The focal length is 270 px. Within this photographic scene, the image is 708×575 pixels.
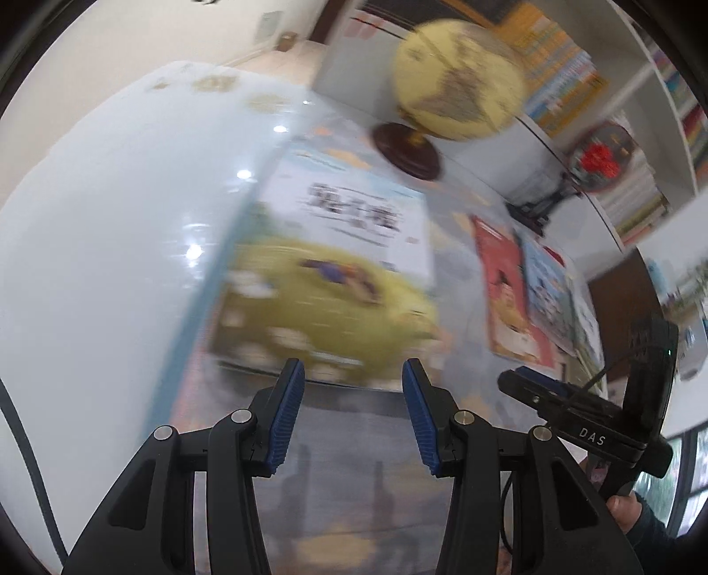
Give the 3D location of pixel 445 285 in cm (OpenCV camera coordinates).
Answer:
(10.4, -1.0, 28.5)

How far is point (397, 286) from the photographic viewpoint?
22.1 centimetres

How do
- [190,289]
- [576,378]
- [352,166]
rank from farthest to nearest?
1. [576,378]
2. [352,166]
3. [190,289]

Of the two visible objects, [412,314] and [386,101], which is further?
[386,101]

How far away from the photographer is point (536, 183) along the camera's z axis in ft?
1.56

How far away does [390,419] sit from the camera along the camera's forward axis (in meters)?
0.20

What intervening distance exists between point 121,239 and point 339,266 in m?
0.19

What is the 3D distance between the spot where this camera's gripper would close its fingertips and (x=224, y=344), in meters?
0.07

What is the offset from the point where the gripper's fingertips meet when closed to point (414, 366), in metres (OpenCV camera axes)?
(0.027, -0.005, -0.022)

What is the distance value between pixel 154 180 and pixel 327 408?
10.54 inches

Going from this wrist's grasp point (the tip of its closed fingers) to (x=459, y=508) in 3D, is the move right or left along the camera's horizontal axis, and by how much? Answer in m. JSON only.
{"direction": "right", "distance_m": 0.025}

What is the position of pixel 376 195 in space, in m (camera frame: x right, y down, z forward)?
(0.026, -0.101, 0.263)

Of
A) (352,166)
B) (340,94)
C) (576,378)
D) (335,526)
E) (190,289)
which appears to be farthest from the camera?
(340,94)

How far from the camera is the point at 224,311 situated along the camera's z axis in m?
0.15

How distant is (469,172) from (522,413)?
1.537ft

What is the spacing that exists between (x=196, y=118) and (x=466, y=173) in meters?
0.50

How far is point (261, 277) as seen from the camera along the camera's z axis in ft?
0.57

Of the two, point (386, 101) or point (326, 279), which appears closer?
point (326, 279)

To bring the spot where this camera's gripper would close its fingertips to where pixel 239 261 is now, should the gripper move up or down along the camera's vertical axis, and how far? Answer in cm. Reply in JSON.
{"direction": "up", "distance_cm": 5.7}

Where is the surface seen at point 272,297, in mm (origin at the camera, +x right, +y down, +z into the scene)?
(-51, 1, 171)

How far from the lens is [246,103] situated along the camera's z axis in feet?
1.02

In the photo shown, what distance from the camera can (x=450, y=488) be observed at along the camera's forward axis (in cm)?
18.7

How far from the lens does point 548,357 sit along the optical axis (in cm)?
32.9

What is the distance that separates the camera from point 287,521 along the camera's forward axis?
0.13 meters

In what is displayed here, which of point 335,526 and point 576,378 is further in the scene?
point 576,378

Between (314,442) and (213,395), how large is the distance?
75 mm

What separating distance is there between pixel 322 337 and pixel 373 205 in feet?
0.47
